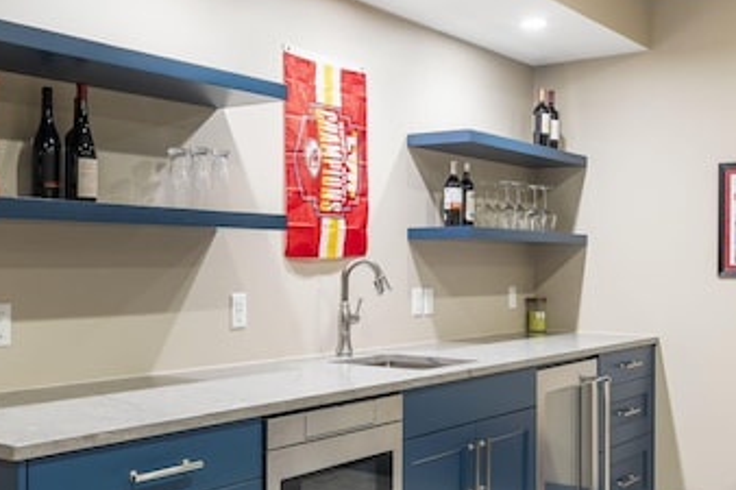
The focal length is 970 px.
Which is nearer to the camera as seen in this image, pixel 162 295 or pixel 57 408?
pixel 57 408

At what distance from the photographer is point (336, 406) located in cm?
266

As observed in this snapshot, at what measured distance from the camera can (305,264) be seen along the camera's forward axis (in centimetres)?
359

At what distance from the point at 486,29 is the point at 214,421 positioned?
2.65 meters

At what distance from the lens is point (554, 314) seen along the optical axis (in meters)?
5.03

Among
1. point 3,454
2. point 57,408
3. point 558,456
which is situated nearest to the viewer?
point 3,454

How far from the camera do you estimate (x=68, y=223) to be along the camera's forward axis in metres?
2.58

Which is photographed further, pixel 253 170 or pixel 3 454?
pixel 253 170

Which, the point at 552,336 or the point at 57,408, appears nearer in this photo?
the point at 57,408

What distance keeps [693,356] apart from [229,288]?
2.46 m

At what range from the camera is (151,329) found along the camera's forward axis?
2951 mm

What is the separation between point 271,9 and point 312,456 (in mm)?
1657

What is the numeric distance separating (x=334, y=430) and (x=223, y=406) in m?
0.41

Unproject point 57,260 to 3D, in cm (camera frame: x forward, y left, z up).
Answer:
(267, 87, -4)

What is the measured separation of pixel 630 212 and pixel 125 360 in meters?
2.84

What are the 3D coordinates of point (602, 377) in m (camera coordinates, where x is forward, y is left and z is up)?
(4.12, -0.99, -0.56)

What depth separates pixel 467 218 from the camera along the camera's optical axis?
4231mm

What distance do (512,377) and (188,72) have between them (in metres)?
1.63

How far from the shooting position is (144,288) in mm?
2930

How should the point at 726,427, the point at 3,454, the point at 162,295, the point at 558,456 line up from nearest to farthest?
the point at 3,454
the point at 162,295
the point at 558,456
the point at 726,427

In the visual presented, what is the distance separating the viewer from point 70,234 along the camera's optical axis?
2.70m

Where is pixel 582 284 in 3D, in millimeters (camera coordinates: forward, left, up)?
(4940, -1086, -201)

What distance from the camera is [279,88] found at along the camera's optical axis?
297cm
